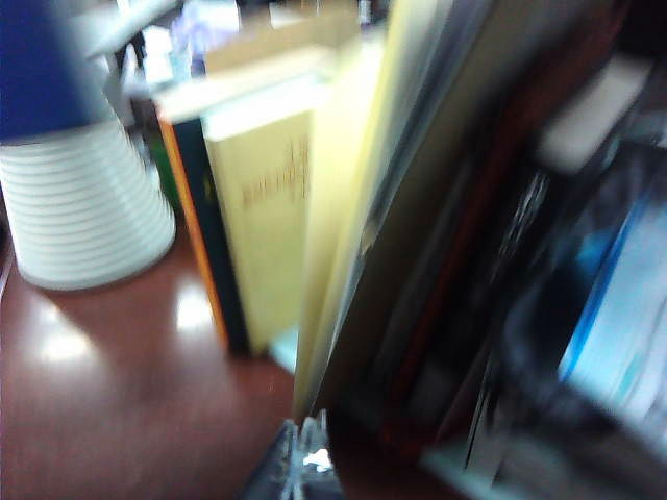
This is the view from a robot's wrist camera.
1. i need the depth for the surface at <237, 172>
32.1 cm.
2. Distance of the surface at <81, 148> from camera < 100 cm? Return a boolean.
True
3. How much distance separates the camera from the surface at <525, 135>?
20.8 cm.
